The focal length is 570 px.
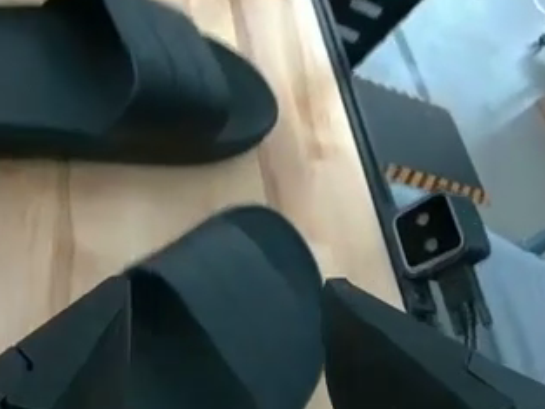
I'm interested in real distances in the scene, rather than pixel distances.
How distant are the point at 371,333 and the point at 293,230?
0.222 m

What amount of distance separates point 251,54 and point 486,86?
9.522 ft

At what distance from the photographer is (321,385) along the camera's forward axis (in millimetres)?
309

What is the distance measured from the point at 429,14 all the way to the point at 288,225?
318.1 centimetres

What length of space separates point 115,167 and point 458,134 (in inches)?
96.52

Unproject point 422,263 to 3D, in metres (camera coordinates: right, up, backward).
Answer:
(0.093, -0.038, -0.378)

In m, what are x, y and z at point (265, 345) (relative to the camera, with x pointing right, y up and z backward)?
(-0.004, -0.056, -0.225)

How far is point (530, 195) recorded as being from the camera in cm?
267.8

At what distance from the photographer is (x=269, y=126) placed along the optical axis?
356 millimetres

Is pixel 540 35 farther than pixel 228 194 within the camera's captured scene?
Yes

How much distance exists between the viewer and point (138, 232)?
0.959 ft

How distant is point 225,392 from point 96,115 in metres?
0.146

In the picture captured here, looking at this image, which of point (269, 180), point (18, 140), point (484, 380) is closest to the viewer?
point (484, 380)

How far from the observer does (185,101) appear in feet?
0.943

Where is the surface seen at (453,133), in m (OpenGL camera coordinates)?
(0.760, 0.306, -2.570)

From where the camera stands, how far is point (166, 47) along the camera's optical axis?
0.281m

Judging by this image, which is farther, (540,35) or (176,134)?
(540,35)

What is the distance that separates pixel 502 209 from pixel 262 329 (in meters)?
2.435

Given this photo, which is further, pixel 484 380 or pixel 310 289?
pixel 310 289

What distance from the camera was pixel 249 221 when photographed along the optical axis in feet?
0.932

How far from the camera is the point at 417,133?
2.387 metres

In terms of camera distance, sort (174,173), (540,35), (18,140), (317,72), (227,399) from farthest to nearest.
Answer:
(540,35) > (317,72) > (174,173) > (18,140) > (227,399)

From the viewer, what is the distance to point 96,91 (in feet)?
0.910
